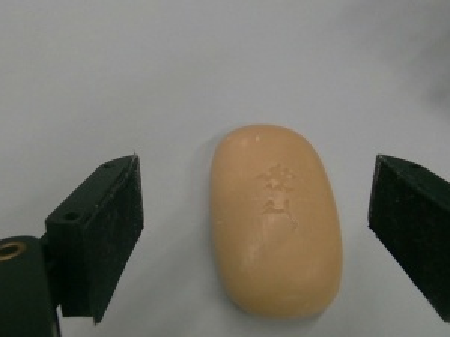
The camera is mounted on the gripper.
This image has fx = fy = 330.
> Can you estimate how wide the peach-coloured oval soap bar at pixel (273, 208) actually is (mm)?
53 mm
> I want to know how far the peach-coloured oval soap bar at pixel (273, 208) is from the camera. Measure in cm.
13.6 cm
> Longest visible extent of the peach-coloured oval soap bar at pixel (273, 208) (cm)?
8.6 cm
